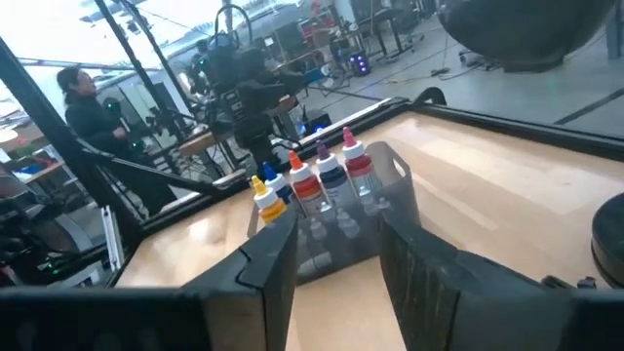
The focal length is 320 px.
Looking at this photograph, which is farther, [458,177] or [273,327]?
[458,177]

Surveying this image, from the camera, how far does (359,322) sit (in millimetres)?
295

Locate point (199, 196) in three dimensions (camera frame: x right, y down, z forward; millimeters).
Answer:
(-276, 51, 775)

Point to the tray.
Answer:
(390,205)

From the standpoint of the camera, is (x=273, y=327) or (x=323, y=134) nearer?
(x=273, y=327)

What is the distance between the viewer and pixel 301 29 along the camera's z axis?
336.0 cm

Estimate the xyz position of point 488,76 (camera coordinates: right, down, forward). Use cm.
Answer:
(158.7, -88.6, 280.1)

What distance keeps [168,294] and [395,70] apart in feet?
12.655

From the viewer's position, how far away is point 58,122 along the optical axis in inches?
23.94

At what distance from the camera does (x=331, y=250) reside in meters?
0.368

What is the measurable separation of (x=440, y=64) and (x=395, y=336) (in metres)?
3.459

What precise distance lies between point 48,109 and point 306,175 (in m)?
0.541

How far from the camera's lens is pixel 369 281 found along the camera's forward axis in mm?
335

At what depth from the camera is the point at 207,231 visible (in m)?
0.629

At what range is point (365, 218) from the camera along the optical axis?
1.163 ft

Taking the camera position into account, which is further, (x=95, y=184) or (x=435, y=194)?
(x=95, y=184)

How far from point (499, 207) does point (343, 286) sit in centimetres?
19.7

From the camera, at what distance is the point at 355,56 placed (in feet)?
11.841
